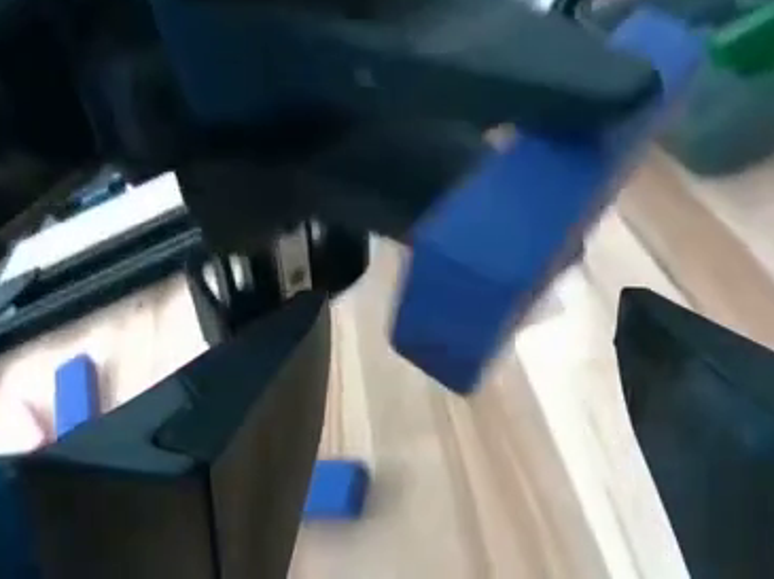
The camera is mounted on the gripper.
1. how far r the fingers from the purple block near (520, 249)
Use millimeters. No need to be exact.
30
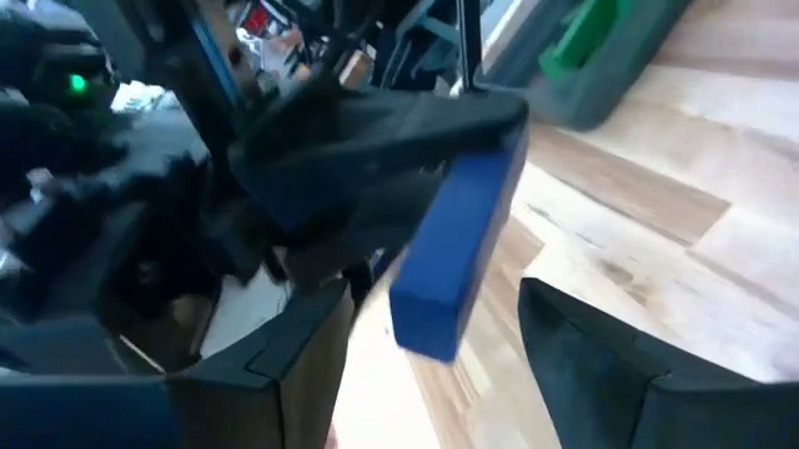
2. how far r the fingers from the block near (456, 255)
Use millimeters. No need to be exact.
24
